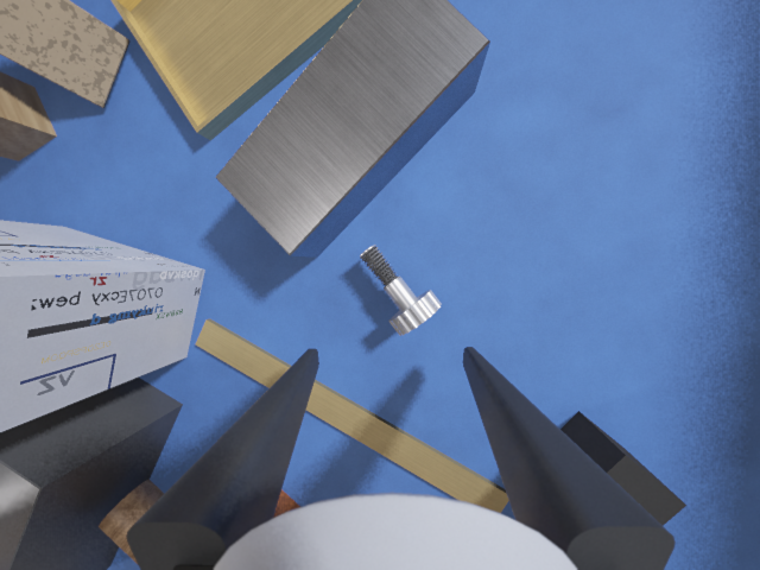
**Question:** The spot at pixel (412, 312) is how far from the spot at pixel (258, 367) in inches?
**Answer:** 4.3 inches

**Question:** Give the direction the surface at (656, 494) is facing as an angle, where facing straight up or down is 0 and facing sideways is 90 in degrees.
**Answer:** 0°

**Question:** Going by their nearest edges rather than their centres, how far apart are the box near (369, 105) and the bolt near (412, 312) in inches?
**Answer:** 0.8 inches

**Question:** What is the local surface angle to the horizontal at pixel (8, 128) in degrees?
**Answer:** 90°

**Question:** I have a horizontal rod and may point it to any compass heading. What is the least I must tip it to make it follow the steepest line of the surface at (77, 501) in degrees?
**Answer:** 90°

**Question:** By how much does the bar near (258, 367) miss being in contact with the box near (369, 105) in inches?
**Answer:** 2.8 inches

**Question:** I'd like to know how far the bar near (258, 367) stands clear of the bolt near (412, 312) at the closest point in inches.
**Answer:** 2.2 inches

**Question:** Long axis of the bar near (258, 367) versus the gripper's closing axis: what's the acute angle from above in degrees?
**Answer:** 29°

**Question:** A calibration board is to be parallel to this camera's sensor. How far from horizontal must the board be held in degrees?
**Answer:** 9°

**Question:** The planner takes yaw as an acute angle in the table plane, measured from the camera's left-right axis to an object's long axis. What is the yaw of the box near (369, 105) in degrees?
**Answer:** 45°

